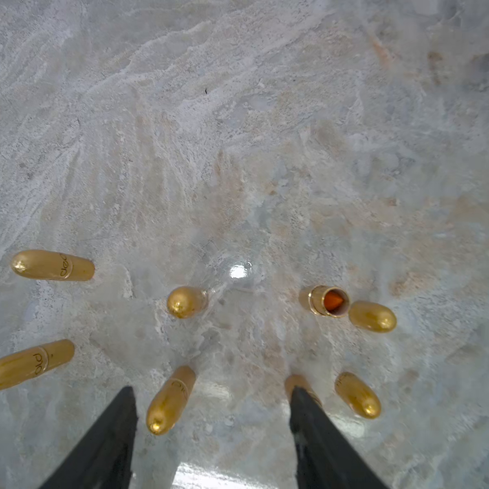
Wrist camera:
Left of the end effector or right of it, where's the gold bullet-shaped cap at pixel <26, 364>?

left

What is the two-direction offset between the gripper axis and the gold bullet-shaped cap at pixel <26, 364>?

left by 0.125 m; down by 0.057 m

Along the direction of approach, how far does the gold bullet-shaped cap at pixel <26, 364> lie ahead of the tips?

about 0.064 m

